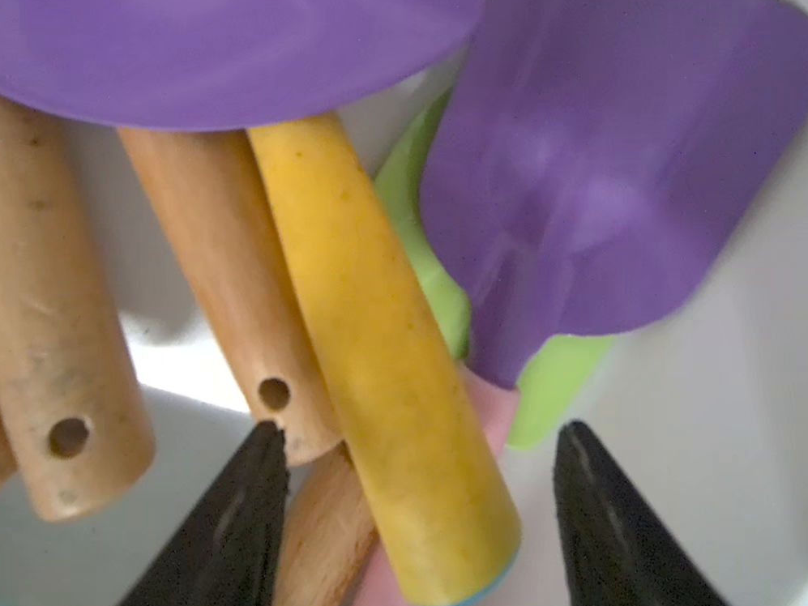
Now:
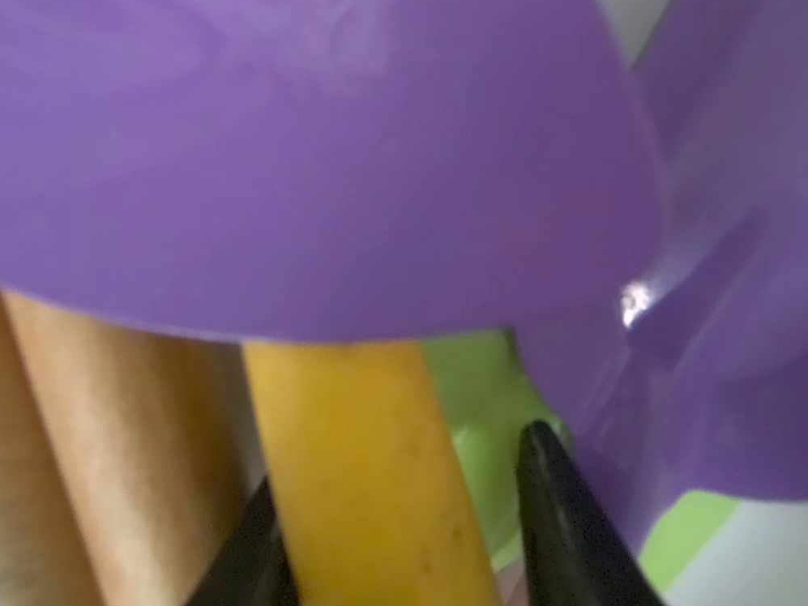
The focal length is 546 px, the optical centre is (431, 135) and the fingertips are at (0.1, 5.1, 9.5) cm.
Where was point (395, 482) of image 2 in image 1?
[384, 273]
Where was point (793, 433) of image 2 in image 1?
[620, 284]
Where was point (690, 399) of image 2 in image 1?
[551, 269]
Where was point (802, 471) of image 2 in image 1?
[630, 309]
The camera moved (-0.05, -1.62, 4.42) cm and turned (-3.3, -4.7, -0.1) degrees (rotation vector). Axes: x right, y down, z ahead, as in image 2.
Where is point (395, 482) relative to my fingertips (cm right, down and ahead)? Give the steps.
Match in image 1: (384, 273)
Lens distortion: small
With the camera's turn undone = (384, 273) rotated by (3.3, 4.7, 0.1) degrees = (429, 239)
Shift in y = 239 - 482 = -243 px
Pixels from centre = 239 - 135 = 104 px
Depth = (focal length * move down - pixels from centre * move ahead) / shift = (546 * (-1.62) - 104 * 4.42) / (-243) = (-884.52 - 459.68) / (-243) = -1344.2 / (-243) = 5.5 cm
Right of the camera ≈ -0.4 cm
Down from the camera ≈ 3.3 cm
From the fingertips = (right, down, depth) - fingertips = (-0.4, 3.3, 5.5) - (0.1, 5.1, 9.5) = (-0.5, -1.8, -4.0) cm
Between the fingers? no
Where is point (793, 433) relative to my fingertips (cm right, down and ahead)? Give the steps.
Match in image 1: (620, 284)
Lens distortion: small
With the camera's turn undone = (620, 284) rotated by (3.3, 4.7, 0.1) degrees = (668, 255)
Shift in y = 255 - 433 = -178 px
Pixels from centre = 255 - 135 = 120 px
Depth = (focal length * move down - pixels from centre * move ahead) / shift = (546 * (-1.62) - 120 * 4.42) / (-178) = (-884.52 - 530.4) / (-178) = -1414.92 / (-178) = 7.9 cm
Right of the camera ≈ 5.2 cm
Down from the camera ≈ 4.1 cm
From the fingertips = (right, down, depth) - fingertips = (5.2, 4.1, 7.9) - (0.1, 5.1, 9.5) = (5.1, -1.0, -1.6) cm
Between the fingers? no
